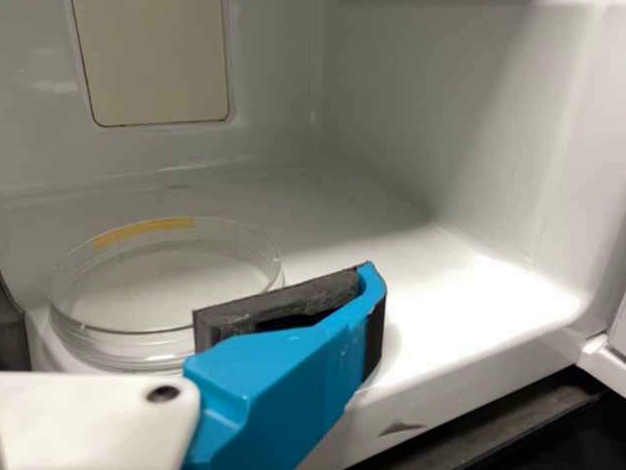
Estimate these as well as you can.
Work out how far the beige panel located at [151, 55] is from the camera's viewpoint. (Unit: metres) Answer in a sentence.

The range from the camera to the beige panel located at [151, 55] is 0.321 m.

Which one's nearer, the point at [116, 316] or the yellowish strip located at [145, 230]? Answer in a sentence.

In this photo, of the point at [116, 316] and the yellowish strip located at [145, 230], the one closer to the camera is the point at [116, 316].

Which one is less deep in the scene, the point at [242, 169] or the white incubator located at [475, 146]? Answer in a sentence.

Measured from the camera, the closer of the point at [242, 169] and the white incubator located at [475, 146] is the white incubator located at [475, 146].

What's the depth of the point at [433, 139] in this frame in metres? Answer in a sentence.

In this image, the depth of the point at [433, 139] is roughly 0.260 m.

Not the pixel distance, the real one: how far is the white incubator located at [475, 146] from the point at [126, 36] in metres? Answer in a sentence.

The 3D distance between the white incubator located at [475, 146] and the point at [126, 36] comes to 0.244 m.

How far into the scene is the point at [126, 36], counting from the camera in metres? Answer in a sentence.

In camera coordinates, the point at [126, 36] has a depth of 0.310 m.

